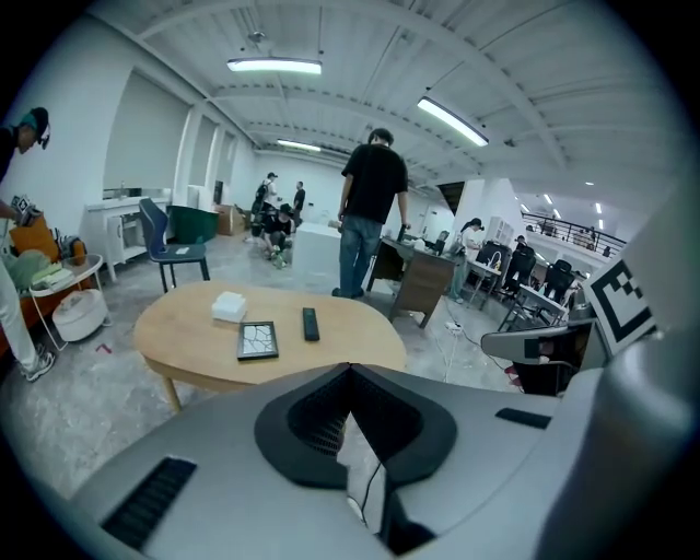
the spot at pixel column 237, row 366 camera depth (cm): 35
nearer of the spot at pixel column 441, row 201 and the spot at pixel column 354, row 226: spot at pixel column 354, row 226
the spot at pixel column 200, row 207 z-depth (cm): 283
3D distance between the spot at pixel column 358, row 341 and the spot at pixel column 350, row 278 (cm): 110
the spot at pixel column 350, row 278 camera depth (cm): 164
